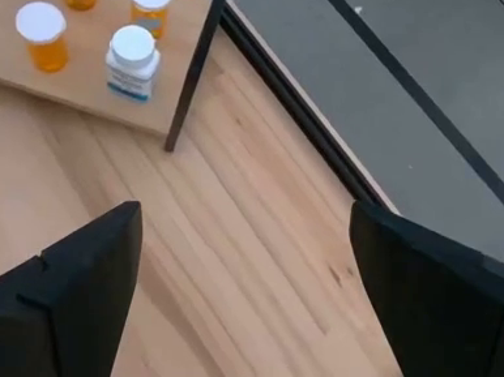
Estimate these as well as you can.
Input: Hand frame: the white cap near <41, 22>'s up/down offset from the tool axis?
Output: The white cap near <41, 22> is 2.1 centimetres up.
Input: can u tell if the white cap near <41, 22> is left or right of gripper
Output: The answer is left.
Input: Is the fingertip distance to the white bottle near <131, 52> shorter than 70 centimetres?
Output: Yes
Input: Is the white cap near <41, 22> beyond where the jaws end up after a 59 centimetres advance along their pointing direction?
Output: No
